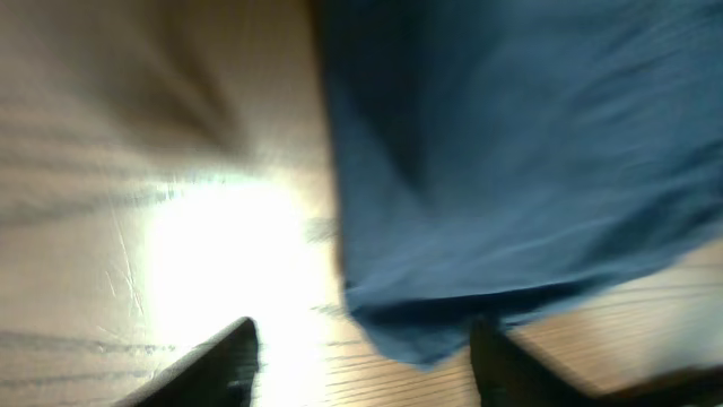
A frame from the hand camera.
What's the distance from the claw tips to the navy fabric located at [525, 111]? Roughly is fine. Answer in a sentence.
From the fingertips, the distance to the navy fabric comes to 127 mm.
